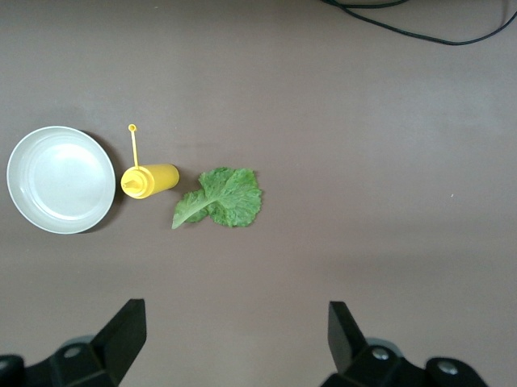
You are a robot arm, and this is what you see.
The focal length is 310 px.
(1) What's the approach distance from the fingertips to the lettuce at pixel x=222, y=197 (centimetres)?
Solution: approx. 40.9cm
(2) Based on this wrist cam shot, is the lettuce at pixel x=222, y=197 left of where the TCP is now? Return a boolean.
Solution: true
